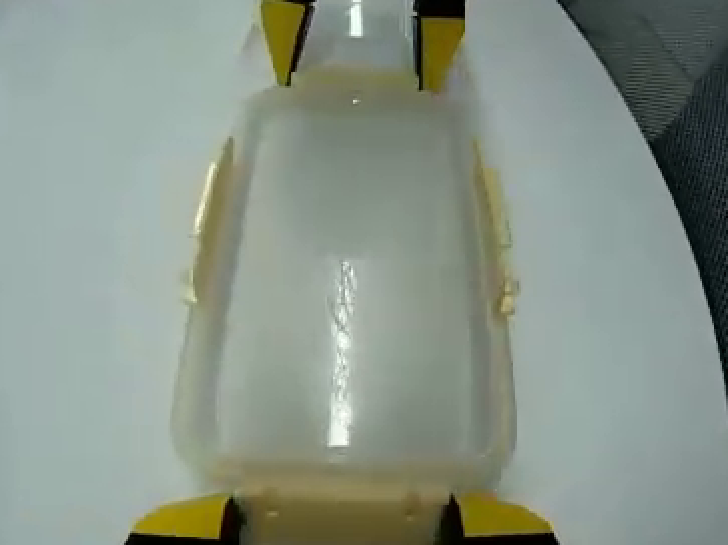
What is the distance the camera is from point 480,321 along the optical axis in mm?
146

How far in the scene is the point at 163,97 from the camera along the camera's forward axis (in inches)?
8.18

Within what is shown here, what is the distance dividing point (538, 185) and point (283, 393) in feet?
0.464

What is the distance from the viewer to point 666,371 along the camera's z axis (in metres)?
0.140

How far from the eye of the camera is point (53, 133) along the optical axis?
0.199m

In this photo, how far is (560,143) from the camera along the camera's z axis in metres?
0.197

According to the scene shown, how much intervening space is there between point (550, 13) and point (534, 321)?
28.3 cm

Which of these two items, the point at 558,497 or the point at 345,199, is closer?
the point at 558,497

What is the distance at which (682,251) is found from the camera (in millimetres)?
169

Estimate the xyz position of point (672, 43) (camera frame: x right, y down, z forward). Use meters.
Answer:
(0.223, -0.172, 0.214)

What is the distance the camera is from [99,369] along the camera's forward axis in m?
0.135

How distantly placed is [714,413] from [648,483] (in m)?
0.051

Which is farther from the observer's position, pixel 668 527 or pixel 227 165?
pixel 227 165

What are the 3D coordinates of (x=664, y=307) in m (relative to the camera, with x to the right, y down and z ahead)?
(0.134, 0.013, 0.154)

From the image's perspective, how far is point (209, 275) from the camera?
0.153 m

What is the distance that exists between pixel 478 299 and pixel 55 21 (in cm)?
46.7

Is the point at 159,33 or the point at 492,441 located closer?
the point at 492,441
